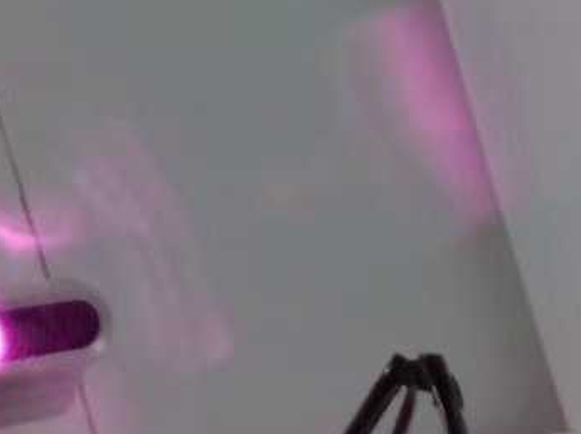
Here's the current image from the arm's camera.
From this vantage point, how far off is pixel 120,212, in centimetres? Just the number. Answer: 78.8
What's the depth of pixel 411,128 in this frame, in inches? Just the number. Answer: 34.4
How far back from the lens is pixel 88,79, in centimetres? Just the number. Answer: 77.7
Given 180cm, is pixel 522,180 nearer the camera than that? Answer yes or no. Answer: yes
